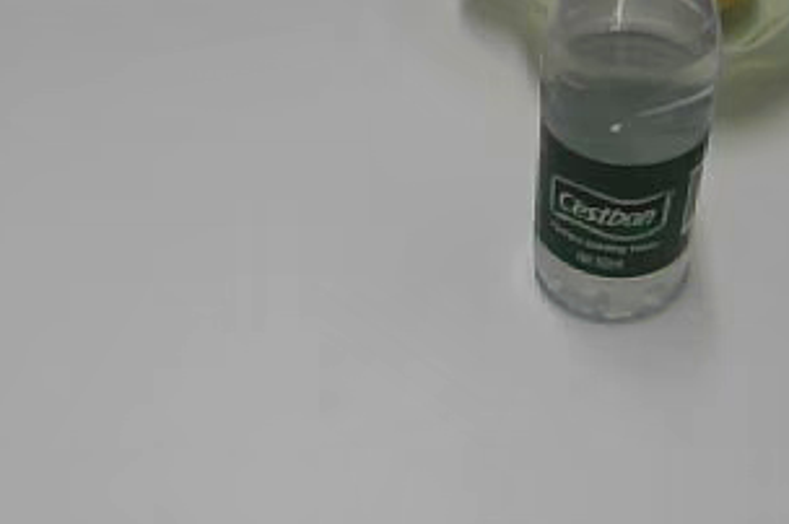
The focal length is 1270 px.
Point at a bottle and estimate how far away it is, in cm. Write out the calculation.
Pixel: (631, 50)
Opposite edges: (542, 62), (716, 76)
Span in pixels = sqrt((716 - 542)^2 + (76 - 62)^2) = 175 px
Actual span ≈ 5.6 cm
Depth = focal length * actual span / span in pixels = 1270 * 5.6 / 175 = 40.6 cm
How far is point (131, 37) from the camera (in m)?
0.588
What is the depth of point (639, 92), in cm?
40.2
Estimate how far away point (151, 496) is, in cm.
42.1
